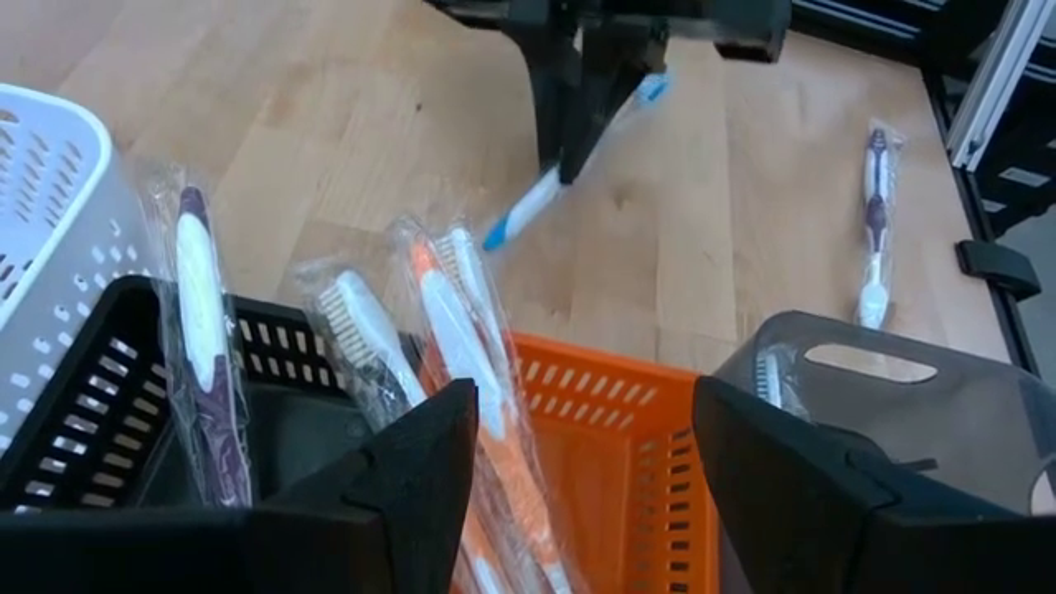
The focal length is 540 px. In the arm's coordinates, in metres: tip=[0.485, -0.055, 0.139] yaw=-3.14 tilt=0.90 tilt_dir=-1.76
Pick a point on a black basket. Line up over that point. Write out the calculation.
Black basket: pixel (99, 446)
Going straight down, the gripper lands at: (507, 480)
Gap right in the image ≈ -0.137 m
Gap up in the image ≈ 0.010 m
Image right, in the arm's axes = (cos(yaw), sin(yaw)) = (cos(-3.14), sin(-3.14)) = (-1.000, -0.002)
Image up, in the arm's axes = (-sin(yaw), cos(yaw)) = (0.002, -1.000)
Move = gap right × image right + gap up × image up = -0.137 × (-1.000, -0.002) + 0.010 × (0.002, -1.000) = (0.137, -0.010) m
Target = tip + move = (0.485, -0.055) + (0.137, -0.010) = (0.622, -0.065) m
Distance to move = √(0.137² + (-0.010)²) = 0.137 m
Lined up already (within 0.02 m)? 0.137 ≥ 0.02, so no
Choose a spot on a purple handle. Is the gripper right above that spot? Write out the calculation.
Purple handle: pixel (195, 314)
Going straight down, the gripper lands at: (507, 480)
Gap right in the image ≈ -0.107 m
Gap up in the image ≈ 0.045 m
Image right, in the arm's axes = (cos(yaw), sin(yaw)) = (cos(-3.14), sin(-3.14)) = (-1.000, -0.002)
Image up, in the arm's axes = (-sin(yaw), cos(yaw)) = (0.002, -1.000)
Move = gap right × image right + gap up × image up = -0.107 × (-1.000, -0.002) + 0.045 × (0.002, -1.000) = (0.107, -0.045) m
Target = tip + move = (0.485, -0.055) + (0.107, -0.045) = (0.592, -0.100) m
Distance to move = √(0.107² + (-0.045)²) = 0.116 m
Lined up (within 0.02 m)? 0.116 ≥ 0.02, so no
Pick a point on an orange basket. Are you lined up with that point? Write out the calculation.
Orange basket: pixel (611, 411)
Going straight down, the gripper lands at: (507, 480)
Gap right in the image ≈ 0.051 m
Gap up in the image ≈ 0.038 m
Image right, in the arm's axes = (cos(yaw), sin(yaw)) = (cos(-3.14), sin(-3.14)) = (-1.000, -0.002)
Image up, in the arm's axes = (-sin(yaw), cos(yaw)) = (0.002, -1.000)
Move = gap right × image right + gap up × image up = 0.051 × (-1.000, -0.002) + 0.038 × (0.002, -1.000) = (-0.051, -0.038) m
Target = tip + move = (0.485, -0.055) + (-0.051, -0.038) = (0.434, -0.093) m
Distance to move = √((-0.051)² + (-0.038)²) = 0.064 m
Lined up (within 0.02 m)? 0.064 ≥ 0.02, so no
